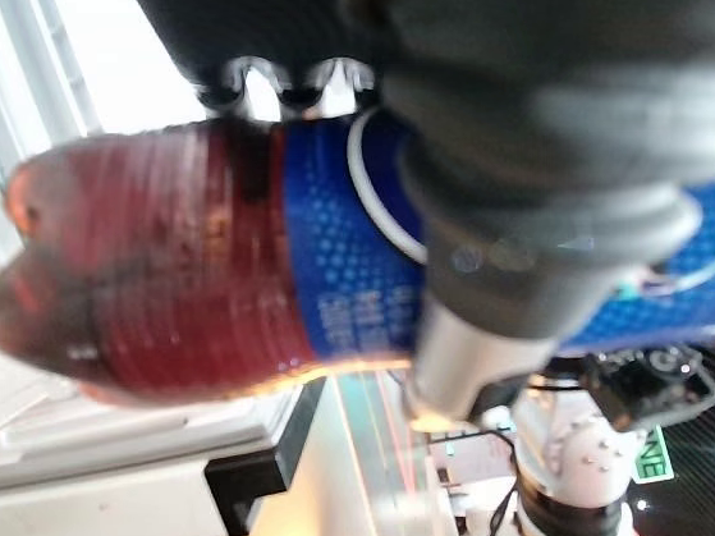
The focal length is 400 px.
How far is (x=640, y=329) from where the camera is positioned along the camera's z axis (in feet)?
0.29

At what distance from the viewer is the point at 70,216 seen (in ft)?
0.26

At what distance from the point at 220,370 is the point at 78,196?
0.147 feet

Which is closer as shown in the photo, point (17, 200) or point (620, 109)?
point (620, 109)

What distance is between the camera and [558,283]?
0.06 metres

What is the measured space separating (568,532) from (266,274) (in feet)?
0.98

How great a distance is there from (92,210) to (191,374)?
0.04 meters

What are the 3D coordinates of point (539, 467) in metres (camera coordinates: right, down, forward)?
(0.109, 0.120, 0.233)

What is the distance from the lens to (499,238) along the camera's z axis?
0.06 meters

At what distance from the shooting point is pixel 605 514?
0.24 m

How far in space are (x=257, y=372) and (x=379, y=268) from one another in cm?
3.3

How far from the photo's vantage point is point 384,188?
7.4cm

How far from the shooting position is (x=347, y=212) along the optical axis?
0.245 ft

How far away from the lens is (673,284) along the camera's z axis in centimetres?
8.4

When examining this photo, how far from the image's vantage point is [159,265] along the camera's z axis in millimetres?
74

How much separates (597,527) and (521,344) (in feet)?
0.90

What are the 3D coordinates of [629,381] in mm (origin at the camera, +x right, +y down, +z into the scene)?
(129, 54, 188)

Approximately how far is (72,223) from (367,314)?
6.1 cm

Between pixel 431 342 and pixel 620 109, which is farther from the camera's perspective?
pixel 431 342

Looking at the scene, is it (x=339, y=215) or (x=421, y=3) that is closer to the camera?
(x=421, y=3)

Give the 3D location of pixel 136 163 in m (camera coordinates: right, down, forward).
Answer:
(-0.044, -0.021, 0.081)
